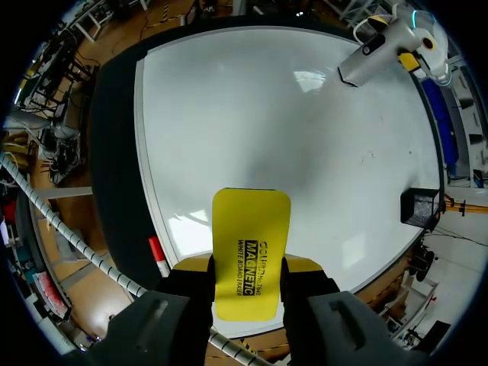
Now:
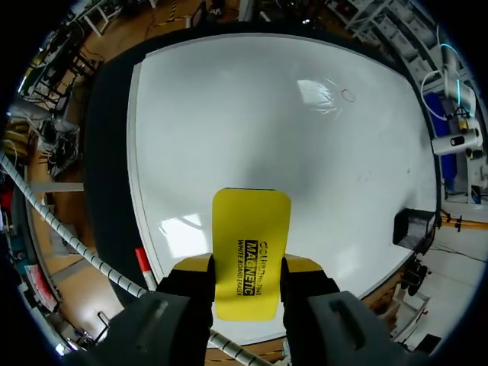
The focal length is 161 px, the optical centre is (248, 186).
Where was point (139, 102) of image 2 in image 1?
[146, 94]
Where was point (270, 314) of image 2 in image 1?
on the gripper
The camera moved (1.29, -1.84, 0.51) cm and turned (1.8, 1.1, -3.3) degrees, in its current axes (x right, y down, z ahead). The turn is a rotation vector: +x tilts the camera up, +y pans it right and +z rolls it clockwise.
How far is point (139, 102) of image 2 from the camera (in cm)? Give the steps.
Same point in image 1: (146, 94)
Lens distortion: too large to triangulate
Depth by eye ~ 18.6 cm
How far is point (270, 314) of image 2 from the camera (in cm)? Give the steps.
Same point in image 1: it moves with the camera, so can't triangulate
Depth by eye ~ 8.9 cm
